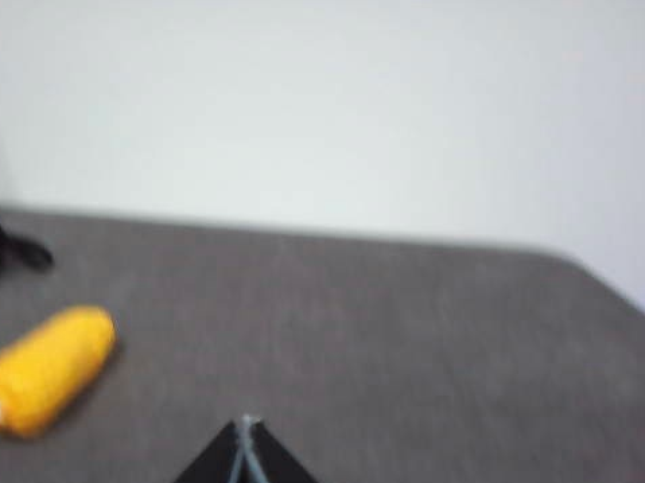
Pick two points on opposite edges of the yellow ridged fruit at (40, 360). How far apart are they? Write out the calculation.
Real span ~ 4.8 cm
Edge pixels: (19, 340), (74, 393)
Apparent span = sqrt((74 - 19)**2 + (393 - 340)**2) = 76 px
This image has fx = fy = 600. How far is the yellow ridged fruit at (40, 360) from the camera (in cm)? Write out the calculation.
Depth = focal length * real span / apparent span = 600 * 4.8 / 76 = 37.9 cm
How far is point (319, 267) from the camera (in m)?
0.672
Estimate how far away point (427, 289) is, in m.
0.635
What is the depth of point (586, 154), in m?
0.730
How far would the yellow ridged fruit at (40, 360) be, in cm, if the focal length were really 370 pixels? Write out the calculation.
Depth = focal length * real span / apparent span = 370 * 4.8 / 76 = 23.4 cm
